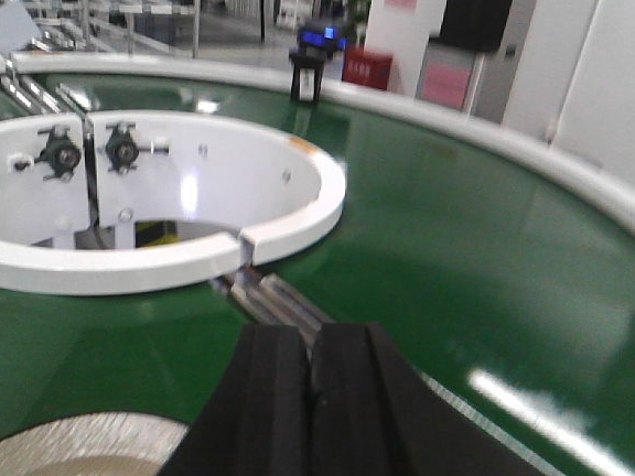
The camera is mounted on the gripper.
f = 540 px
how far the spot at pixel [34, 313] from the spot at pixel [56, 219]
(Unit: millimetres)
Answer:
About 526 mm.
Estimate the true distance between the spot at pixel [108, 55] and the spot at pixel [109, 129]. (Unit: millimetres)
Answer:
About 592 mm.
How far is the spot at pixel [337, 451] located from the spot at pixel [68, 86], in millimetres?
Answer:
About 1417 mm.
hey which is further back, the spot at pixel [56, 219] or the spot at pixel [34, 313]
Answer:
The spot at pixel [56, 219].
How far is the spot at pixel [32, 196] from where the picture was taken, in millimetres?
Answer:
About 956 mm.
